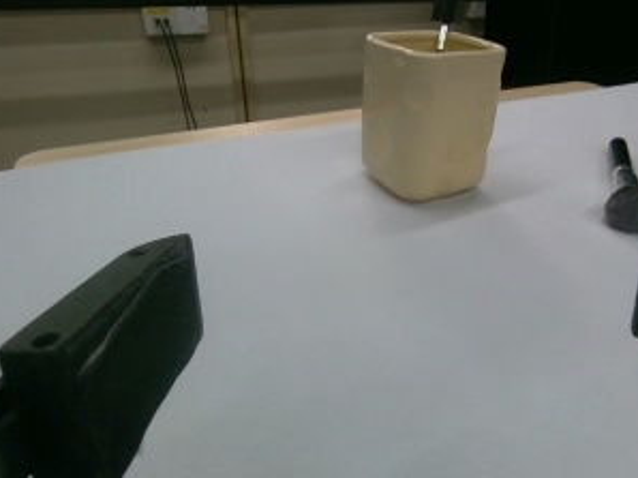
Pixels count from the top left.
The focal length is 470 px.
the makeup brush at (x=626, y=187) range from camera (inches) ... 13.1
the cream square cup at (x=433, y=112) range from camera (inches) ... 12.1
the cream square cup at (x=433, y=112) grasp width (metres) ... 0.096
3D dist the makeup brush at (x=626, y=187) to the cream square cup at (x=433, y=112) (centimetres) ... 15.2
